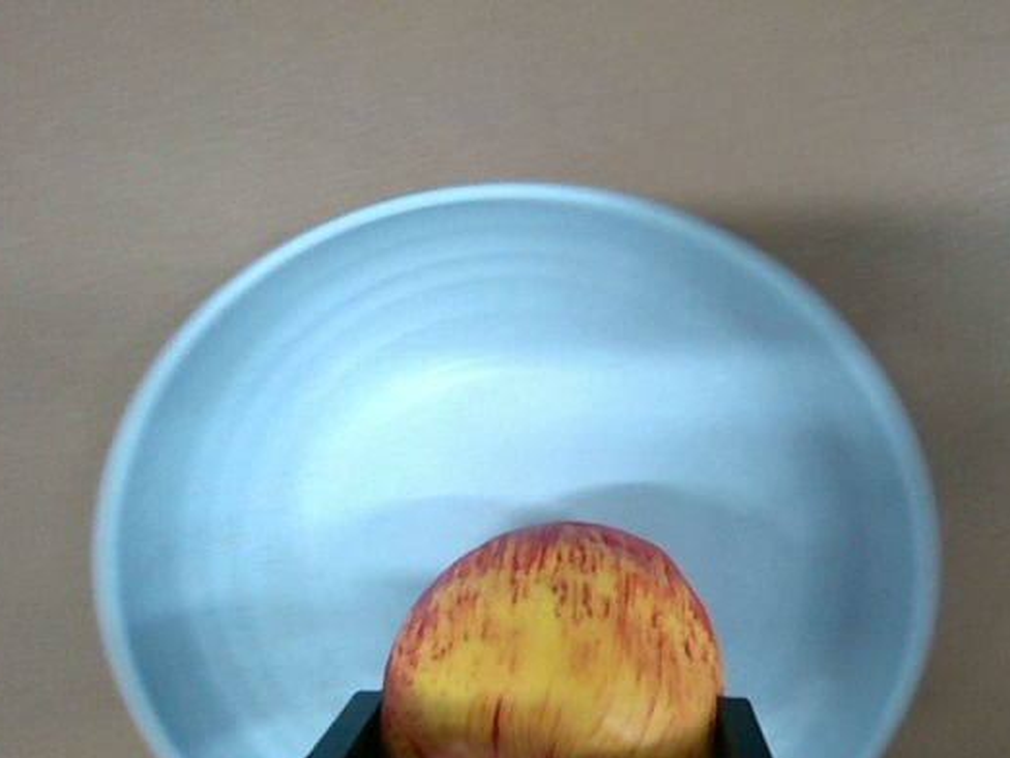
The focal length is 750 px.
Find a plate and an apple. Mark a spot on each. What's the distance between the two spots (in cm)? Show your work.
Plate: at (461, 366), depth ≈ 18.2 cm
Apple: at (556, 675), depth ≈ 12.7 cm
Difference across the image ≈ 6.6 cm
Depth difference = 18.2 - 12.7 = 5.5 cm
Total distance = √(difference across the image² + depth difference²) = √(6.6² + 5.5²) = 8.6 cm
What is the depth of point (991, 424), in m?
0.20
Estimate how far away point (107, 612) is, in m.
0.18
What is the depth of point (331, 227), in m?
0.16
